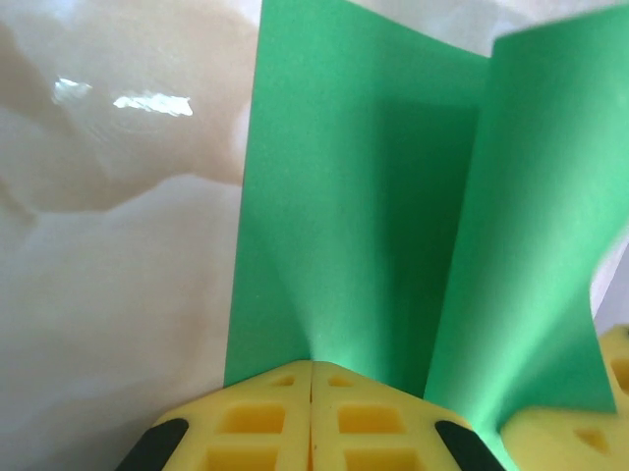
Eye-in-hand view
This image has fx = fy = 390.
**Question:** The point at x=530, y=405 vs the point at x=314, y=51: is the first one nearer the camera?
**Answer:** no

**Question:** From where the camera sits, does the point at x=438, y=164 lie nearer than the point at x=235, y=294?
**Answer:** no

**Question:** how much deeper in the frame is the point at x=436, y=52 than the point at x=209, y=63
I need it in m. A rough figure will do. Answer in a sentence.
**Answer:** The additional distance from the camera to the point at x=436, y=52, beyond the point at x=209, y=63, is 0.03 metres.

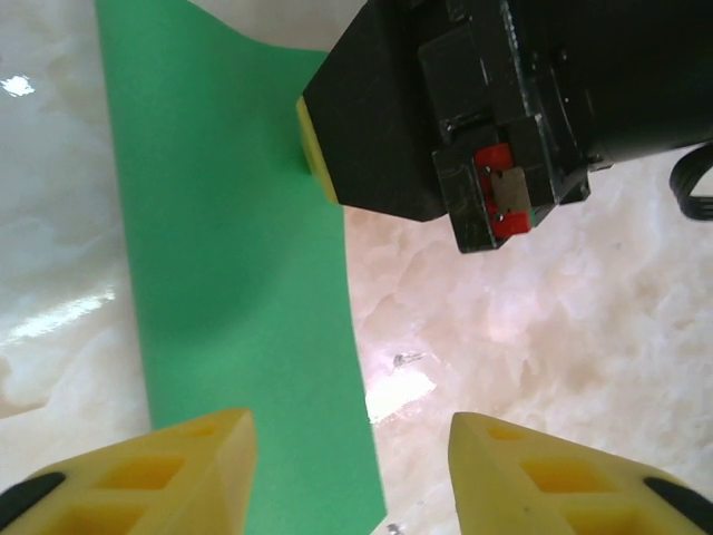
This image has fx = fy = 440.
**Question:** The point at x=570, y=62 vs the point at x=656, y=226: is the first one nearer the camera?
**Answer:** yes

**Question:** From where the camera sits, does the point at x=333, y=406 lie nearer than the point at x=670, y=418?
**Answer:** yes

